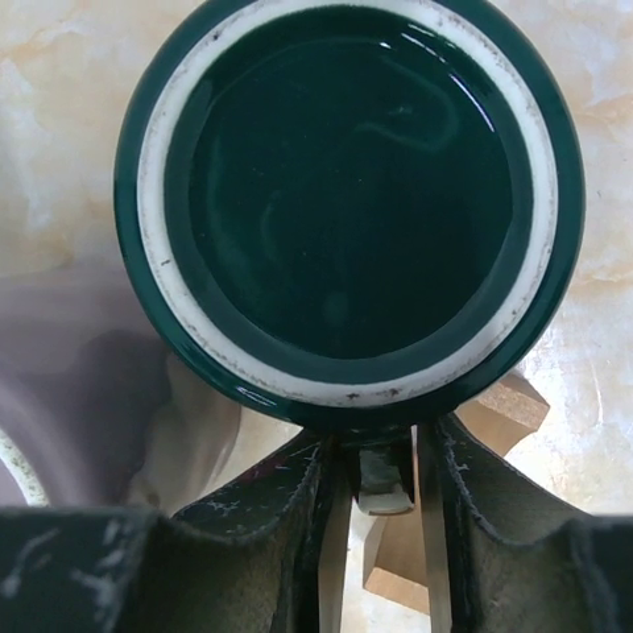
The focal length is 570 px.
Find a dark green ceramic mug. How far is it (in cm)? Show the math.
Position in the image: (348, 194)
Opposite edges: (116, 216), (582, 216)
Size in the image = 582 - 116 = 466 px
True size: about 8.0 cm
Distance = focal length * true size / size in the image = 570 * 8.0 / 466 = 9.8 cm
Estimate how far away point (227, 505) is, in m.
0.075
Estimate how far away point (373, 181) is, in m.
0.094
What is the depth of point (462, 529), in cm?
7.3
